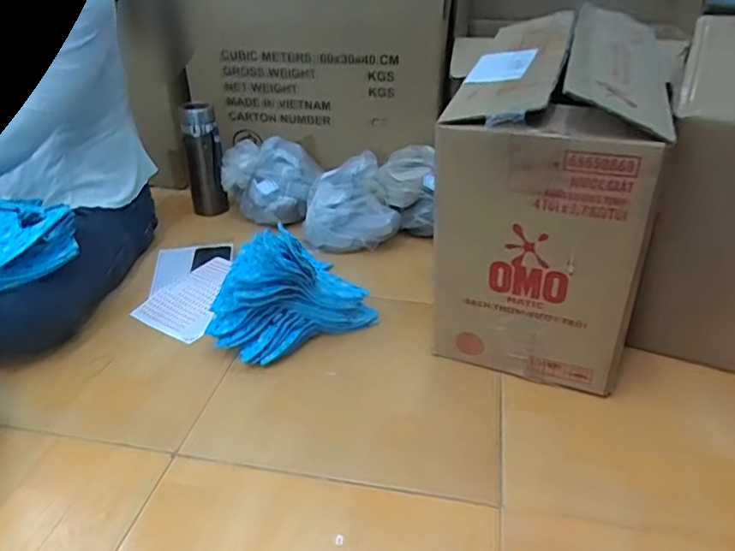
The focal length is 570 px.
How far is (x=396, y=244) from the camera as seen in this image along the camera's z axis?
1162 millimetres

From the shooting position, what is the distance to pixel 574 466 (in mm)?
702

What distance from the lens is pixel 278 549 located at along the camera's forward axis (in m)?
0.603

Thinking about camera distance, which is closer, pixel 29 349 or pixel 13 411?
pixel 13 411

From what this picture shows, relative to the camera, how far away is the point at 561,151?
2.004 feet

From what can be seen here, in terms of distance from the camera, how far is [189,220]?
51.91 inches

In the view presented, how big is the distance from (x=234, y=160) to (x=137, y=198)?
0.231 meters

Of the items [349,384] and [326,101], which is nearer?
[349,384]

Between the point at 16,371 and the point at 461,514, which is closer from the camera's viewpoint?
the point at 461,514

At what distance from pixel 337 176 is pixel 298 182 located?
0.311 feet

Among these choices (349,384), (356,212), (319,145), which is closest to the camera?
(349,384)

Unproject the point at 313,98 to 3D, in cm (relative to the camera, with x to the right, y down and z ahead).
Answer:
(-12.8, -41.6, 133.3)

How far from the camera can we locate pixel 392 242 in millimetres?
1161

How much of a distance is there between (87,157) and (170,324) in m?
0.378

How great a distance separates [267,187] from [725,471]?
94.4 cm

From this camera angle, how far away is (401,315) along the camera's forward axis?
0.951m

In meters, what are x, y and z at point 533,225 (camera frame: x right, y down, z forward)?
(0.200, -0.060, 0.684)

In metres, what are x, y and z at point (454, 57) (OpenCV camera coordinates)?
(0.184, -0.461, 1.198)

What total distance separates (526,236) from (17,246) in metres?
0.705

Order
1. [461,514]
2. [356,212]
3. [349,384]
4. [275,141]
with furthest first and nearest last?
[275,141], [356,212], [349,384], [461,514]

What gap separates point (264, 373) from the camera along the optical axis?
833 mm

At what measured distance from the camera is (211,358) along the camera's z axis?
0.868m

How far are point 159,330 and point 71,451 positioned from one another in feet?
0.878
